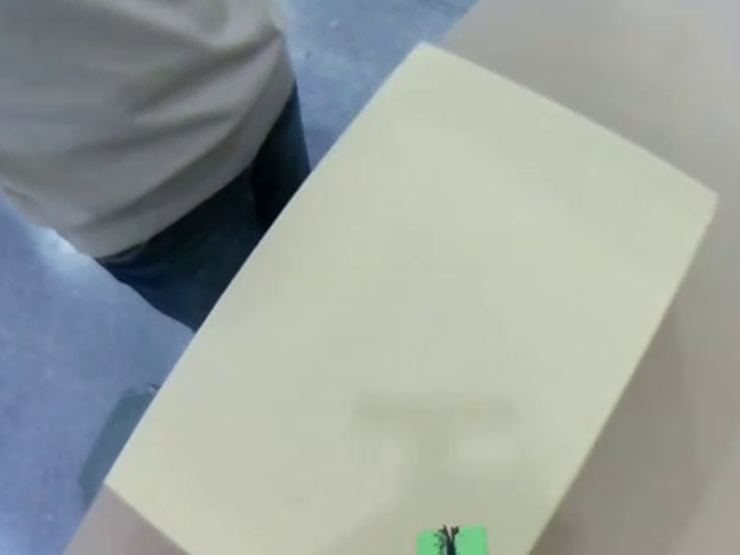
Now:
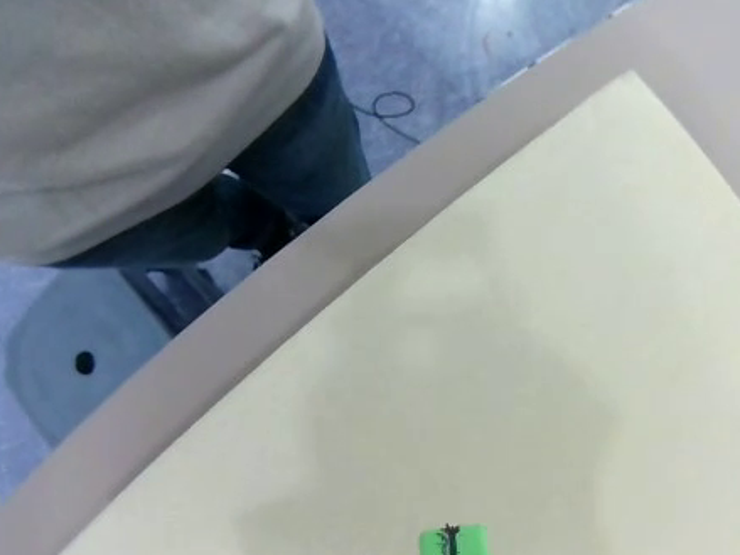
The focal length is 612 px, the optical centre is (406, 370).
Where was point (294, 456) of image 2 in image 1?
[273, 317]
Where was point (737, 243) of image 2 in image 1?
[523, 110]
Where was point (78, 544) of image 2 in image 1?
[145, 427]
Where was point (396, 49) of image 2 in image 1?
hidden
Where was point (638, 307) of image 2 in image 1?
[464, 166]
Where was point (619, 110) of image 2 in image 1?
[418, 68]
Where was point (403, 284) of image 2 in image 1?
[314, 200]
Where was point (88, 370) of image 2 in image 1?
hidden
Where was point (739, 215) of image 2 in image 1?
[519, 94]
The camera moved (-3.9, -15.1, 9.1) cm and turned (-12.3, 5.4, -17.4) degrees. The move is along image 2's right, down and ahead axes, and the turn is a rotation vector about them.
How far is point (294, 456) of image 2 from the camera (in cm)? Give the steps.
Match in image 1: (273, 317)
Lens distortion: small
With the camera's turn undone = (273, 317) rotated by (12.3, -5.4, 17.4) degrees = (248, 129)
Shift in y = 129 − 456 = -327 px
Pixels from centre = 129 − 370 = -241 px
Depth = (focal length × move down − pixels from centre × move ahead) ÷ shift = (612 × (-15.1) − (-241) × 9.1) ÷ (-327) = (-9241.2 − (-2193.1)) ÷ (-327) = -7048.1 ÷ (-327) = 21.6 cm
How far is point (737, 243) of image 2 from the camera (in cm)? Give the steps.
Match in image 1: (523, 110)
Lens distortion: too large to triangulate
Depth ≈ 22.0 cm
